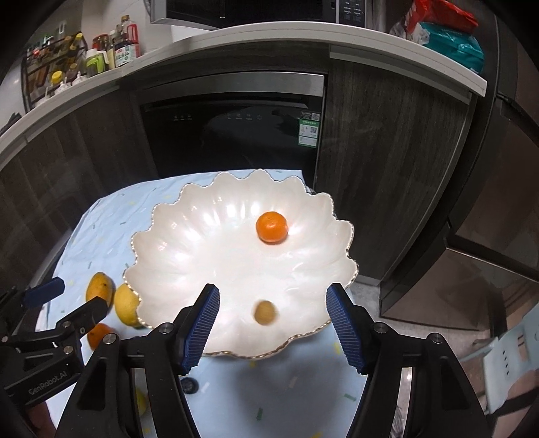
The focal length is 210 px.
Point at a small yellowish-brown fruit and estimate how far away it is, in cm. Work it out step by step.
Pixel: (264, 312)
Edge pixels: (254, 310), (277, 315)
Span in the image = sqrt((277 - 254)^2 + (315 - 310)^2) = 24 px
Real span ≈ 2.7 cm
Depth = focal length * real span / span in the image = 210 * 2.7 / 24 = 23.6 cm
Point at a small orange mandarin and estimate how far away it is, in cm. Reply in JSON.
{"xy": [271, 227], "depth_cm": 28.9}
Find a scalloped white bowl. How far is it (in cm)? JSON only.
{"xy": [208, 256], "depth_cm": 29.2}
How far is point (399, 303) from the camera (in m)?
0.56
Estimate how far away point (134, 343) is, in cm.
6.5
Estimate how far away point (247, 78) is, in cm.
36.8
